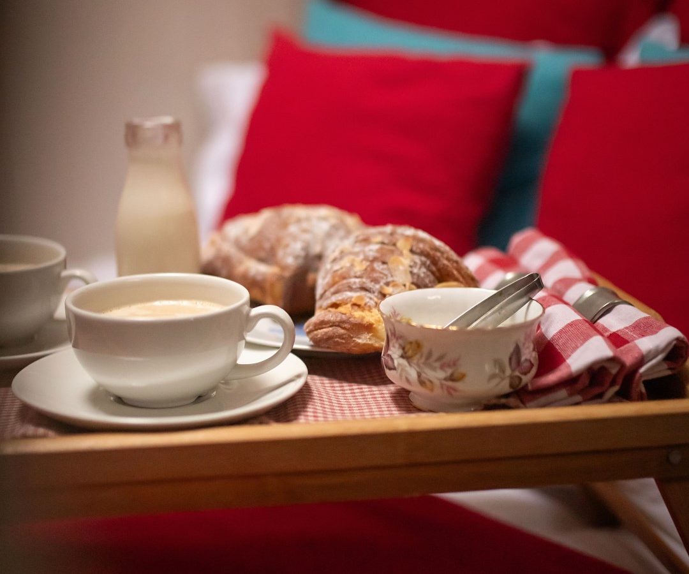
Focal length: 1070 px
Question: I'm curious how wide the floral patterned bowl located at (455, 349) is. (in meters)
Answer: 0.083 m

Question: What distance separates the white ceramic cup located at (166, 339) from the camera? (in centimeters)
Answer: 56.3 cm

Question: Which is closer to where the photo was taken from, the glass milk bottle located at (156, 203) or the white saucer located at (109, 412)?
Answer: the white saucer

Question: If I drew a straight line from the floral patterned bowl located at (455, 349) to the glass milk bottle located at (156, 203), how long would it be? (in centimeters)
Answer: 28.6 cm

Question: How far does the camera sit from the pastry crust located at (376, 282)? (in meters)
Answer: 0.682 m

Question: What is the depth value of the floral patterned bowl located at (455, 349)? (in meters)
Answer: 0.572 m

